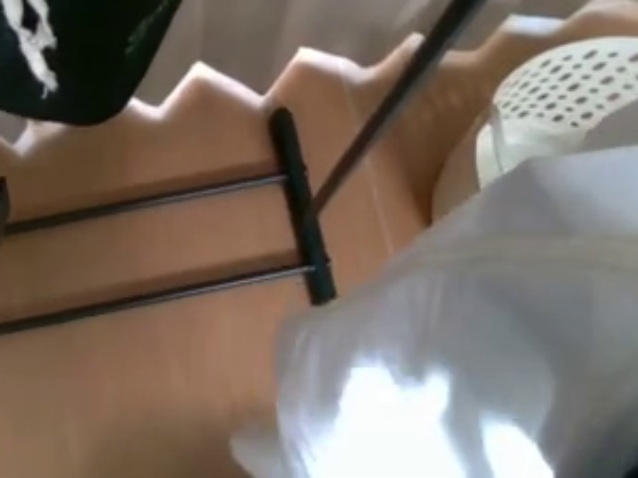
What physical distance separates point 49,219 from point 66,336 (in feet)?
0.669

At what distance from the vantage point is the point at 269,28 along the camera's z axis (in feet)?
3.473

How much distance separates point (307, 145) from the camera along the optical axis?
128.8 cm

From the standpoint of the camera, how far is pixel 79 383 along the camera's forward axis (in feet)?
3.628

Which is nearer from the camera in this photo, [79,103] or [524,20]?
[79,103]

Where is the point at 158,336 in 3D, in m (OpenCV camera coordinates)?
(-0.272, 0.163, 1.151)

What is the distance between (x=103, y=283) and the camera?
3.776ft

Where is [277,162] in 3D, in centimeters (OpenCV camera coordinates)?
(-8.0, -14.0, 126.5)

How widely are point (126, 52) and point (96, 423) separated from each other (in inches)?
29.28

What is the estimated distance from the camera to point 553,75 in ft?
3.724

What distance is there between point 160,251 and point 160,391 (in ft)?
0.778

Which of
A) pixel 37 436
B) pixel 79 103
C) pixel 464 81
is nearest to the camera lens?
pixel 79 103

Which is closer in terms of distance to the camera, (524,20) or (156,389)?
(156,389)

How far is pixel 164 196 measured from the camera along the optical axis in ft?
3.940

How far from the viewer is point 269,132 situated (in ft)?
4.200

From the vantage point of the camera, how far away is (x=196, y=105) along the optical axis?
1.267m

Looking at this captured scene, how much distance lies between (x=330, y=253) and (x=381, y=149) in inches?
8.76

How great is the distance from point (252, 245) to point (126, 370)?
302mm

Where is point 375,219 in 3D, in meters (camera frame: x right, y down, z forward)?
(0.093, -0.037, 1.278)

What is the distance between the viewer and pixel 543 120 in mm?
1289

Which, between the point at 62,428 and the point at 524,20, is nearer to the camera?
the point at 62,428

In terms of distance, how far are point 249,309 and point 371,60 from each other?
513mm

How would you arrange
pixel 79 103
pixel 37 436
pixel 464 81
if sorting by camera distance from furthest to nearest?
1. pixel 464 81
2. pixel 37 436
3. pixel 79 103
